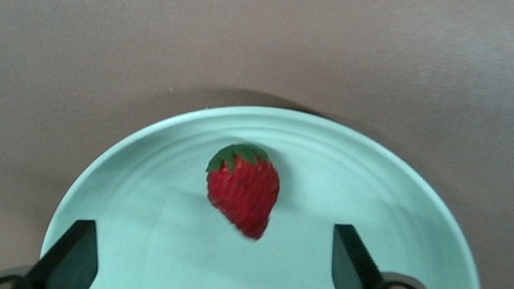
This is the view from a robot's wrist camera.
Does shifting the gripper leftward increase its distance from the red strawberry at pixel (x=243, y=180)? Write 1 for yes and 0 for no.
1
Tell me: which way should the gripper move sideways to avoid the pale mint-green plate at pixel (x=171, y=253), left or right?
Right.
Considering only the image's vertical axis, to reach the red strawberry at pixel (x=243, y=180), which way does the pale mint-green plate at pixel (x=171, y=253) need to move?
Up.
